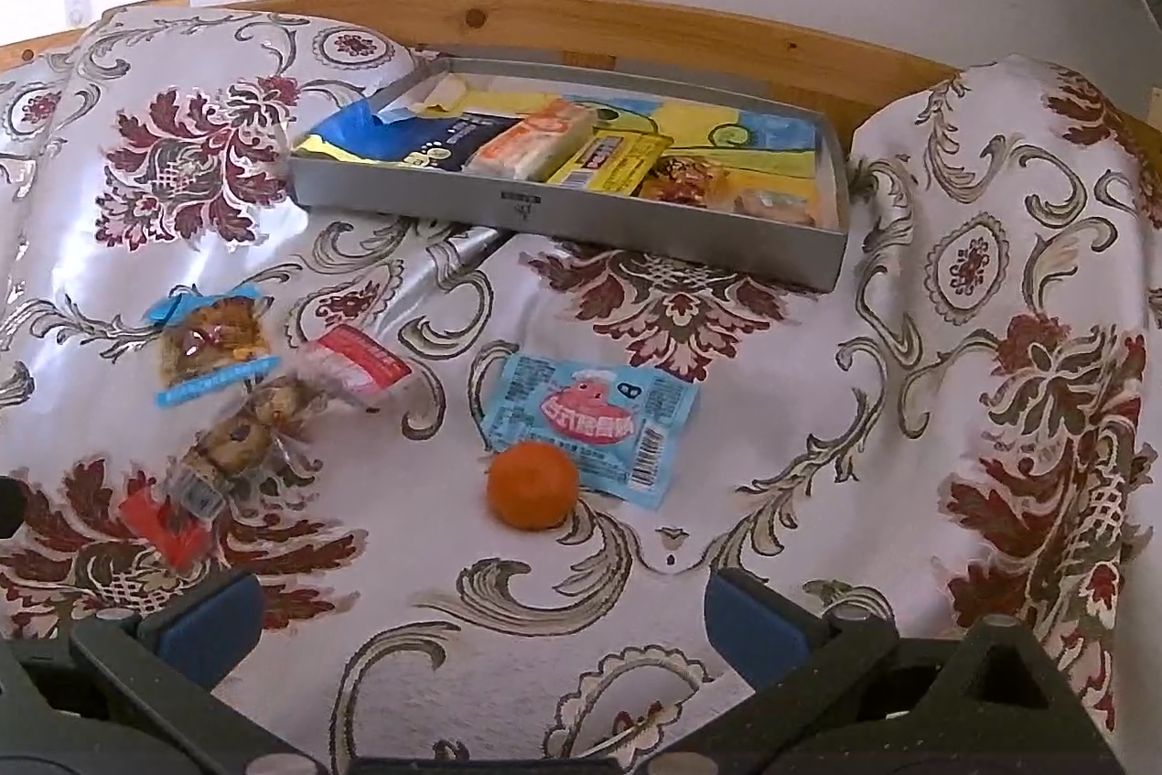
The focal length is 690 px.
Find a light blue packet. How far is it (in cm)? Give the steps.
Position in the image: (615, 416)
Edges: (497, 387), (674, 445)
Size in the image = sqrt((674 - 497)**2 + (445 - 387)**2) = 186 px
Real size ~ 8.6 cm
Depth = focal length * real size / size in the image = 690 * 8.6 / 186 = 31.9 cm
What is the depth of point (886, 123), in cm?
39.2
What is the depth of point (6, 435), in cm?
26.6
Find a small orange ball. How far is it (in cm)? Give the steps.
Position in the image: (529, 478)
Edges: (487, 485), (578, 485)
Size in the image = 578 - 487 = 91 px
Real size ~ 3.7 cm
Depth = focal length * real size / size in the image = 690 * 3.7 / 91 = 28.1 cm
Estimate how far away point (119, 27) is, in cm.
47.6
